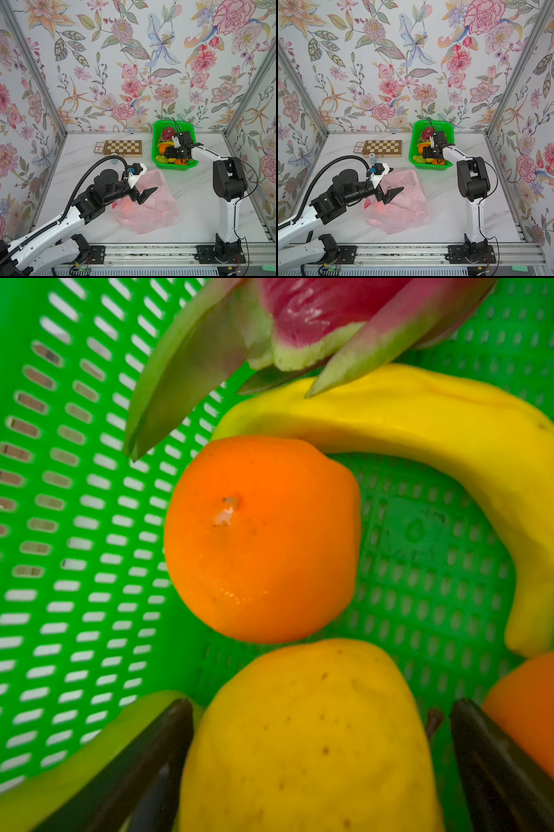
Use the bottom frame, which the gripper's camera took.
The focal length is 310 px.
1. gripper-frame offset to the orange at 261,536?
Left 16 millimetres / up 47 millimetres / forward 22 millimetres.
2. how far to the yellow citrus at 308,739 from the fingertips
28 millimetres.
